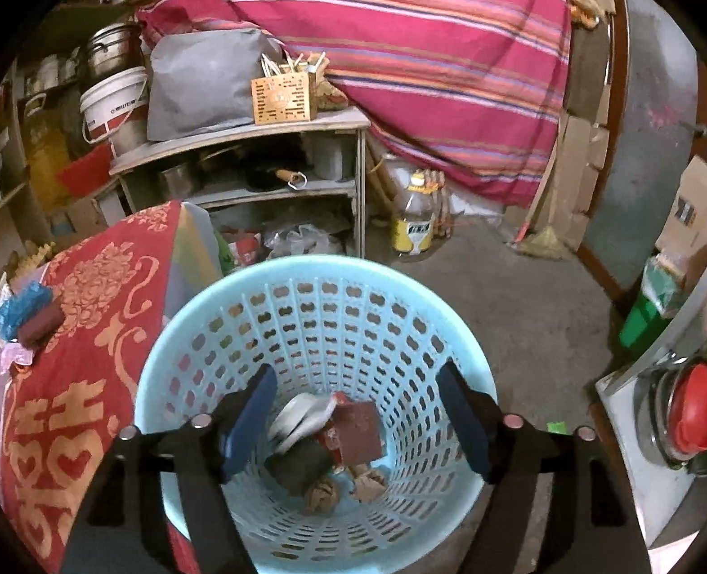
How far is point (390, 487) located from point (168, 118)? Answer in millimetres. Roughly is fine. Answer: Roughly 1081 millimetres.
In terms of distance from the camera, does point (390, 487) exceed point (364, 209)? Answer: No.
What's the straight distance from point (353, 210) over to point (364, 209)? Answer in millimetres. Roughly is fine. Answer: Roughly 31 millimetres.
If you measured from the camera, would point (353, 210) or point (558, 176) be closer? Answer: Point (353, 210).
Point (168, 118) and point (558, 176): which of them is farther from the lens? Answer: Point (558, 176).
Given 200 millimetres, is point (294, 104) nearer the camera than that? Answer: No.
